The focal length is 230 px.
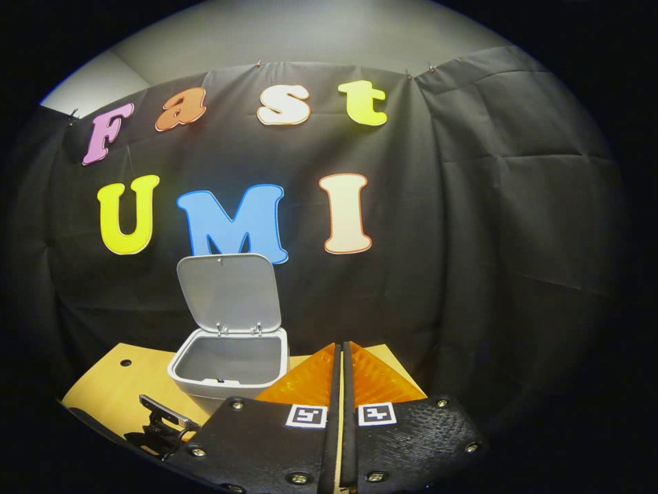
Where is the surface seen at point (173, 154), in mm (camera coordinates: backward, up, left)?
(-561, 371, 560)

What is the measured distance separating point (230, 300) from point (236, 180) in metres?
0.447

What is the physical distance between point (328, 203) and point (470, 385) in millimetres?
959

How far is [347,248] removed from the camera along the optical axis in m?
0.747

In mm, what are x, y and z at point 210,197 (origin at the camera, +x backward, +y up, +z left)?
(-621, 183, 385)

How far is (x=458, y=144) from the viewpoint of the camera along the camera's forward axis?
631 mm

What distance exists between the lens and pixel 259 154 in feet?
2.109

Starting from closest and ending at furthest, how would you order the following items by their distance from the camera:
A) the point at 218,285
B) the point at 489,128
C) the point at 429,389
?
the point at 218,285, the point at 489,128, the point at 429,389

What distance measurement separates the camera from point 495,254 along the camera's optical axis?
1.807 feet

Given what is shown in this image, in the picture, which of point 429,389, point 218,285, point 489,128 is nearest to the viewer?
point 218,285

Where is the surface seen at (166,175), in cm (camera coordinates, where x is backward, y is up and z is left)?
(-56.7, 28.4, 56.9)

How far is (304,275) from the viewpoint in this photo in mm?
724

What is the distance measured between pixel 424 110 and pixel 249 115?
715mm

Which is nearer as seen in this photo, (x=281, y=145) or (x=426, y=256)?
(x=281, y=145)

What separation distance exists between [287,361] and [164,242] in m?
0.610

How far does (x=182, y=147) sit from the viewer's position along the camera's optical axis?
0.567 m

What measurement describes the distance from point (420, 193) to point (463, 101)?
499mm

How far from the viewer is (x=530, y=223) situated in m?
0.417

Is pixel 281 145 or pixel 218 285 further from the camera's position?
pixel 281 145

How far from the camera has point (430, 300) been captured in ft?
2.610

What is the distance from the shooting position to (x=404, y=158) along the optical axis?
2.431 ft

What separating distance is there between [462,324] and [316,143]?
90.1 cm
